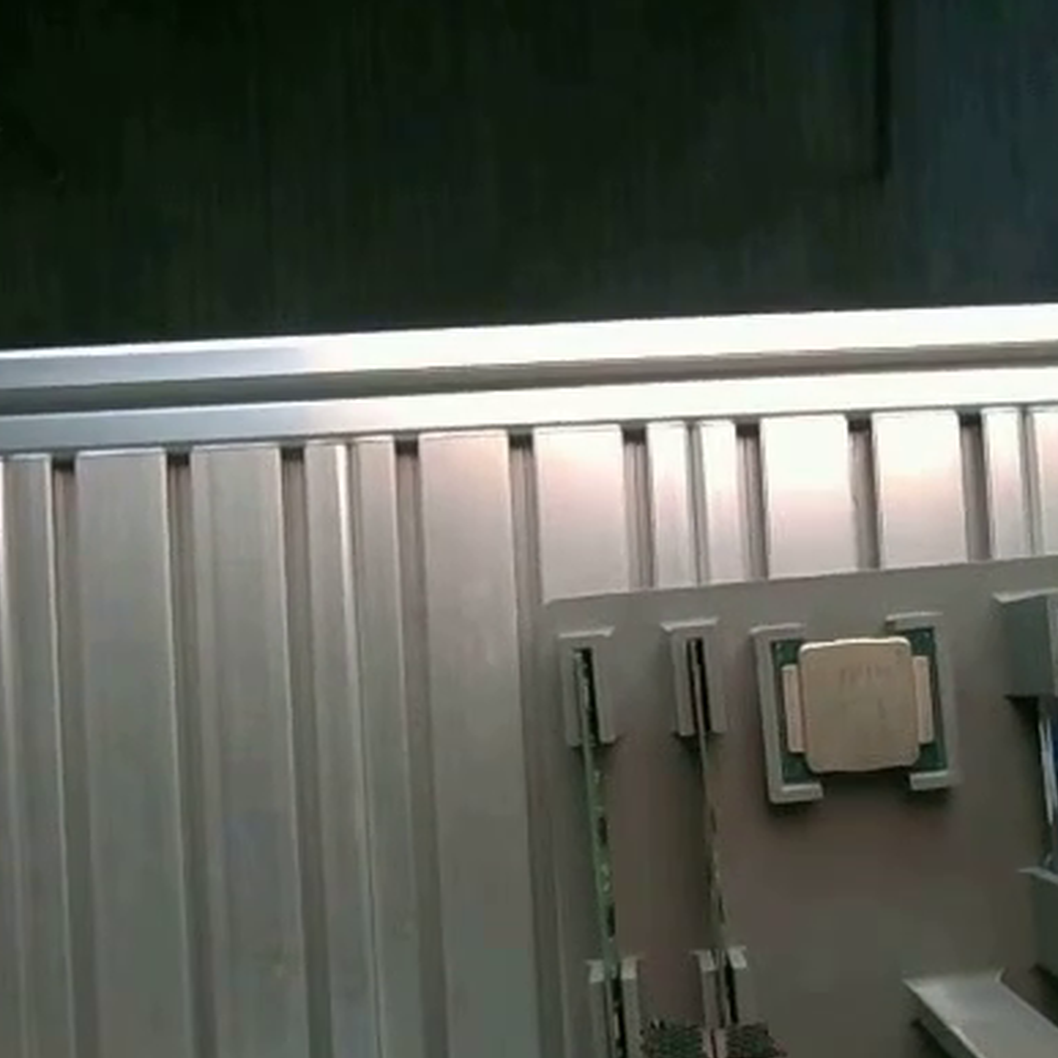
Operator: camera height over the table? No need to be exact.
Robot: approx. 38 cm
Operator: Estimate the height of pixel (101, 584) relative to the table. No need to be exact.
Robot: approx. 0 cm
